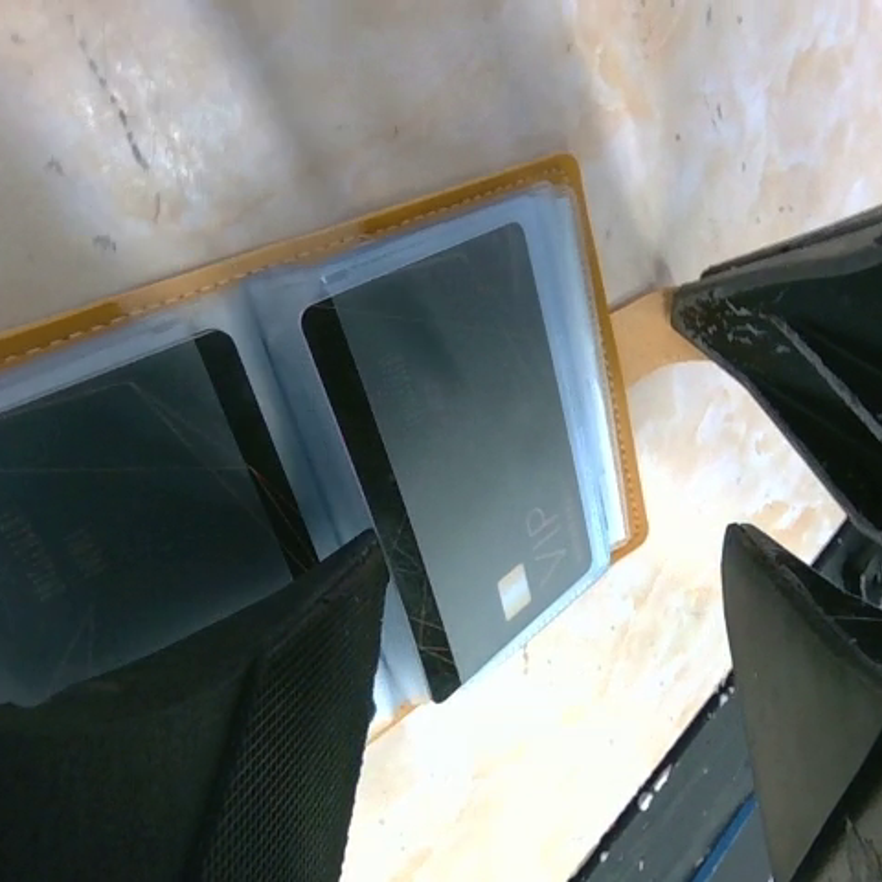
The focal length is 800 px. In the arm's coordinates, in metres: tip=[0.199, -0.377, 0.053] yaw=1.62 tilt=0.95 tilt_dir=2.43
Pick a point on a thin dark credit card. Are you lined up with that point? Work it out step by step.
Thin dark credit card: at (425, 339)
Spot straight below the gripper: (487, 516)
Error right in the picture ~ -0.014 m
Error up in the picture ~ 0.038 m
Picture right, in the arm's axes = (cos(yaw), sin(yaw)) = (cos(1.62), sin(1.62)) = (-0.049, 0.999)
Picture up, in the arm's axes = (-sin(yaw), cos(yaw)) = (-0.999, -0.049)
Move = error right * picture right + error up * picture up = -0.014 * (-0.049, 0.999) + 0.038 * (-0.999, -0.049) = (-0.037, -0.016) m
Target = tip + move = (0.199, -0.377) + (-0.037, -0.016) = (0.162, -0.393) m
Distance to move = sqrt((-0.037)**2 + (-0.016)**2) = 0.040 m
Lined up (within 0.02 m)? 0.040 >= 0.02, so no
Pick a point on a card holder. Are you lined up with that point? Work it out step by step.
Card holder: at (63, 487)
Spot straight below the gripper: (487, 516)
Error right in the picture ~ -0.074 m
Error up in the picture ~ 0.022 m
Picture right, in the arm's axes = (cos(yaw), sin(yaw)) = (cos(1.62), sin(1.62)) = (-0.049, 0.999)
Picture up, in the arm's axes = (-sin(yaw), cos(yaw)) = (-0.999, -0.049)
Move = error right * picture right + error up * picture up = -0.074 * (-0.049, 0.999) + 0.022 * (-0.999, -0.049) = (-0.018, -0.075) m
Target = tip + move = (0.199, -0.377) + (-0.018, -0.075) = (0.181, -0.452) m
Distance to move = sqrt((-0.018)**2 + (-0.075)**2) = 0.077 m
Lined up (within 0.02 m)? 0.077 >= 0.02, so no
